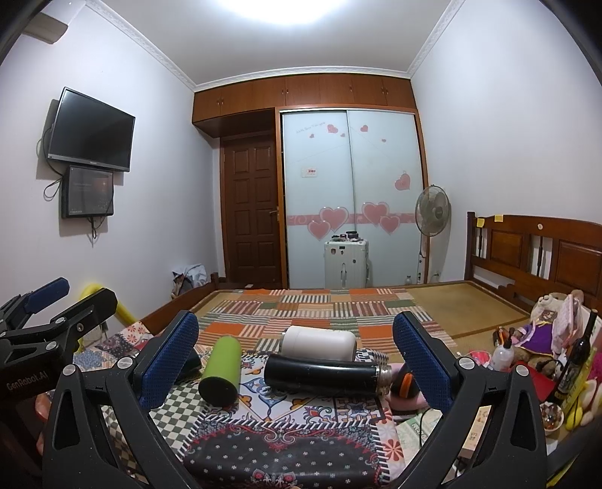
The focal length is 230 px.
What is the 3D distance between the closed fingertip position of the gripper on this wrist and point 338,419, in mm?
270

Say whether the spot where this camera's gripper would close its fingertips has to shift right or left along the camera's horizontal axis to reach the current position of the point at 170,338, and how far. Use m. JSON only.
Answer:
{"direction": "left", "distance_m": 0.056}

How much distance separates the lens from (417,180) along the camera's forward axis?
83.06 inches

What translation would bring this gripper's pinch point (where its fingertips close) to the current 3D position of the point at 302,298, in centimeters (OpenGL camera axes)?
(5.0, -26.2, -125.5)

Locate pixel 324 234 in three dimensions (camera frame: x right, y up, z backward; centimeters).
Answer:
(30.5, 14.8, -230.6)

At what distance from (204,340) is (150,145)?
5.535 ft

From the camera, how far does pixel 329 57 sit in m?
1.780

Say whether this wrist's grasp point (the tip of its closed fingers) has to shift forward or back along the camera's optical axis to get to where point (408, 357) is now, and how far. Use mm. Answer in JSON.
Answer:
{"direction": "back", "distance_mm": 37}

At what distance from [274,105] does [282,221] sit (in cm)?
127.3

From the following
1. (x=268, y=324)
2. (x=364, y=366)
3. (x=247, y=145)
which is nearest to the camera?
(x=364, y=366)

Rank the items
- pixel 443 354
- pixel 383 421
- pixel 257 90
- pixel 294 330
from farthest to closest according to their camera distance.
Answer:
pixel 257 90 → pixel 294 330 → pixel 383 421 → pixel 443 354

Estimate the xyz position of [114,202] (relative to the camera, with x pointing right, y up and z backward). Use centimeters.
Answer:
(-124.3, 32.7, -123.2)

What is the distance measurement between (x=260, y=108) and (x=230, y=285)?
219.0 cm

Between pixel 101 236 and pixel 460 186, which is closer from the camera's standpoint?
pixel 101 236

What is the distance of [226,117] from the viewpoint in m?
2.257

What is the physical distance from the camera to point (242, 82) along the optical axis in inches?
83.29

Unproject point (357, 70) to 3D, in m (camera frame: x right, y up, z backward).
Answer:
(0.698, 1.982, -1.945)

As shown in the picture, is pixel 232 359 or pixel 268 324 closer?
pixel 232 359

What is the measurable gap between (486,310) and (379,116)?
2.099 m

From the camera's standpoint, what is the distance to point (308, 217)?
2.308 metres

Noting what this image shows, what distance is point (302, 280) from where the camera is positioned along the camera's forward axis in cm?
238.8

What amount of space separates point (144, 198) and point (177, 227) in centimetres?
57.5

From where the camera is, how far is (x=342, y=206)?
224.9cm

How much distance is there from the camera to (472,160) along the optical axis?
123.3 centimetres

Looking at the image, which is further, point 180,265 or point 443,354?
point 180,265

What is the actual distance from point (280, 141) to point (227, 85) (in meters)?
1.022

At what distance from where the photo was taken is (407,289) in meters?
1.402
